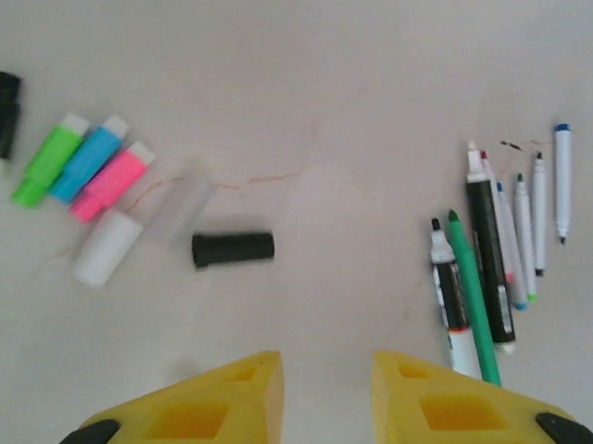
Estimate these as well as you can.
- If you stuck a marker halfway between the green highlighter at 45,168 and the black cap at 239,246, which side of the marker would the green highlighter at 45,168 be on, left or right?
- left
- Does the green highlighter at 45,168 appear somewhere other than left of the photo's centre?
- no
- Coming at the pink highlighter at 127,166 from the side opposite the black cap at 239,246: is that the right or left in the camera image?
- left
